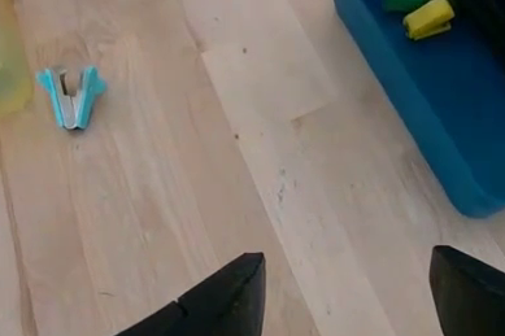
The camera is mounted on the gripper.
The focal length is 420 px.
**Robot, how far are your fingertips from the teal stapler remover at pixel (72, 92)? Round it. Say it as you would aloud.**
thirty-four centimetres

